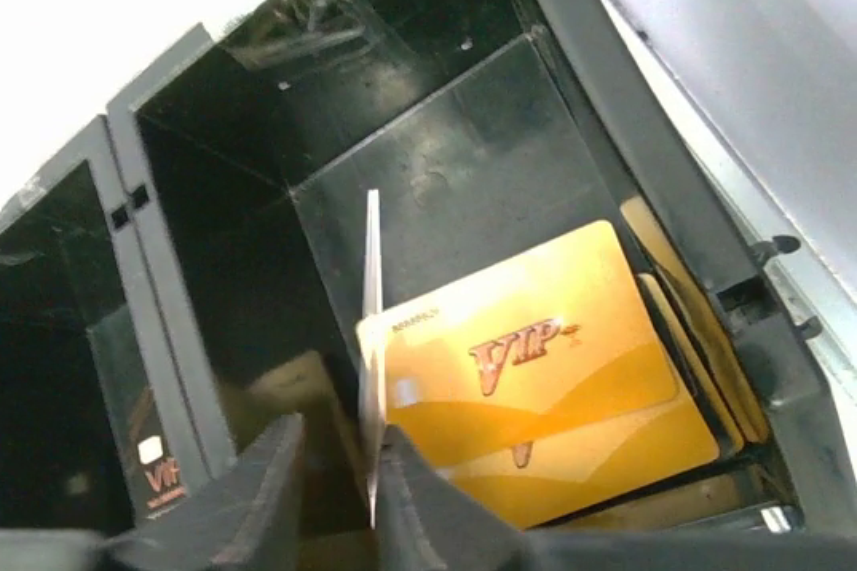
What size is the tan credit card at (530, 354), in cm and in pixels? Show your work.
Actual span ≈ 8.1 cm
Opposite edges: (386, 416), (643, 307)
Span in the image = √((643 − 386)² + (416 − 307)²) = 279 px
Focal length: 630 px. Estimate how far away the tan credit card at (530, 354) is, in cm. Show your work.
Distance from the camera = focal length × actual span ÷ span in the image = 630 × 8.1 ÷ 279 = 18.3 cm
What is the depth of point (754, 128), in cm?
17.4
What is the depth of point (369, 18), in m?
0.169
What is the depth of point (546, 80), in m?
0.194
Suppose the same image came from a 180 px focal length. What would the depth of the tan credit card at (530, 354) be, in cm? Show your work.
Distance from the camera = focal length × actual span ÷ span in the image = 180 × 8.1 ÷ 279 = 5.2 cm
